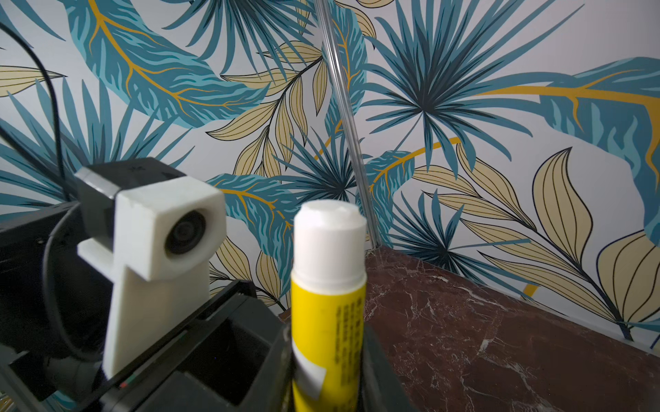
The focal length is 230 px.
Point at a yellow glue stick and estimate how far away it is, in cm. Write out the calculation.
Position in the image: (328, 275)
Endpoints: (291, 305), (363, 305)
Apparent span = 363 - 291 = 72 px
Actual span: about 2.3 cm
Distance = focal length * actual span / apparent span = 230 * 2.3 / 72 = 7.3 cm
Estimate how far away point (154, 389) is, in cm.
9.2
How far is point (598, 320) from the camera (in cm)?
47.4
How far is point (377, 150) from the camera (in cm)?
81.4
